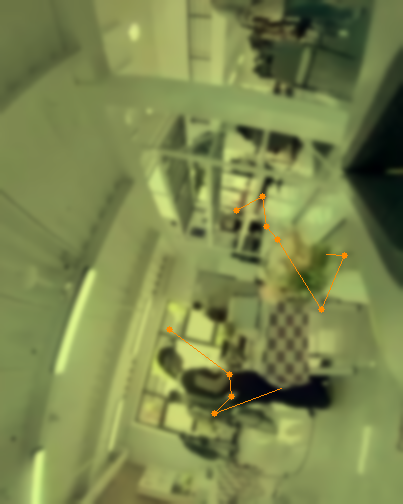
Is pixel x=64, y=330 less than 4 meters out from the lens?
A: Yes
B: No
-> A
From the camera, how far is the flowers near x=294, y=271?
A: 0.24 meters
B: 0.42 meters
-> B
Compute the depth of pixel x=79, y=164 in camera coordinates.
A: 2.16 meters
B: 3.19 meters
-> A
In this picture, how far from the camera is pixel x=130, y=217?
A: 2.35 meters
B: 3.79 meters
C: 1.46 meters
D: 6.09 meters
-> B
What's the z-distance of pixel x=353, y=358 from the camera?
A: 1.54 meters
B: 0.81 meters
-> A
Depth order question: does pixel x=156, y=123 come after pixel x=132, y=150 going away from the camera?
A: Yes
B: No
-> A
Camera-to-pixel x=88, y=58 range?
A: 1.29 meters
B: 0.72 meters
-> A
